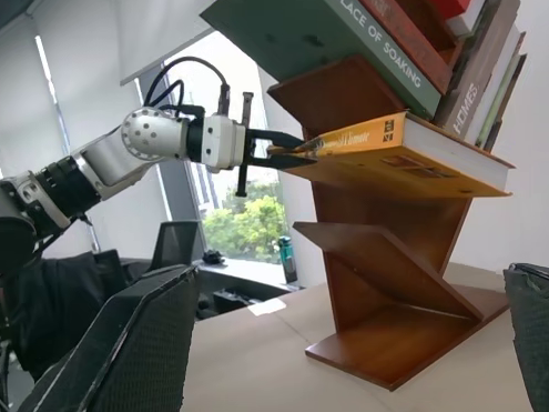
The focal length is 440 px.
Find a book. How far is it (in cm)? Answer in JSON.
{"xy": [396, 156], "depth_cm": 36.5}
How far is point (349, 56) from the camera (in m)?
0.412
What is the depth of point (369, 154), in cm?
38.1
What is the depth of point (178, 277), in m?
0.090
